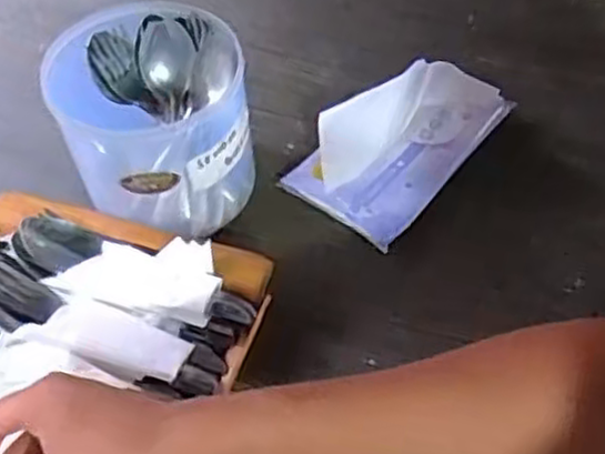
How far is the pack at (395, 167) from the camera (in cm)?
66.0
